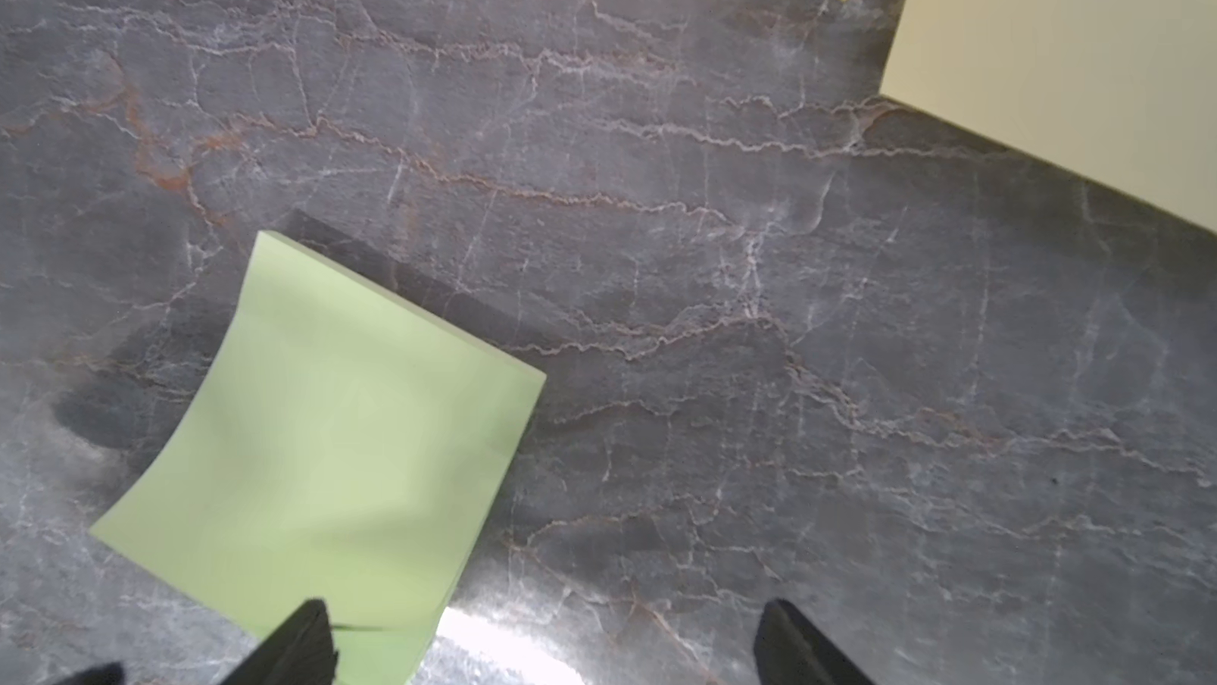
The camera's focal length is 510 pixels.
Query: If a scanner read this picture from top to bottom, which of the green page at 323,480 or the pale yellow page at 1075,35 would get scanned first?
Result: the pale yellow page
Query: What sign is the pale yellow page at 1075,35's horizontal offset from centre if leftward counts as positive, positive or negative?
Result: negative
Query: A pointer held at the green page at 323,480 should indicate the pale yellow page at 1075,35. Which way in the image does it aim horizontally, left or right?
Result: right
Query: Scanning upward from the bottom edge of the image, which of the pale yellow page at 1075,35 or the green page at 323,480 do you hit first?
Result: the green page
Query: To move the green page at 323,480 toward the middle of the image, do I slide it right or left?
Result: right
